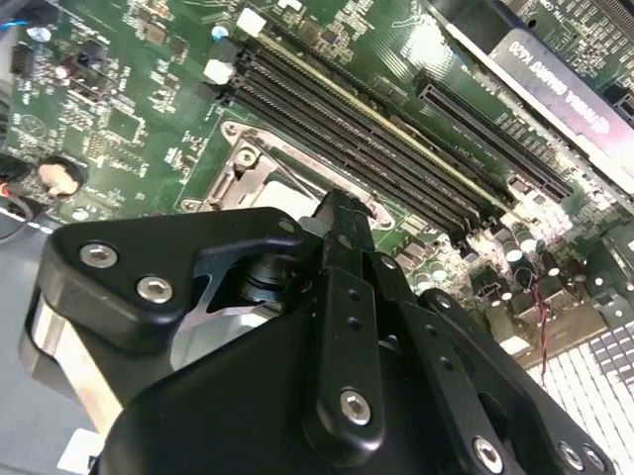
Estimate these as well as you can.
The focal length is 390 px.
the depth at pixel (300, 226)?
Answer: 11.5 centimeters
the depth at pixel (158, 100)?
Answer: 18.0 centimeters
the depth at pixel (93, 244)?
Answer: 7.3 centimeters
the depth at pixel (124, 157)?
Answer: 20.3 centimeters
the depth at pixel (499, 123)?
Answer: 17.2 centimeters
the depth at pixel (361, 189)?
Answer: 20.1 centimeters
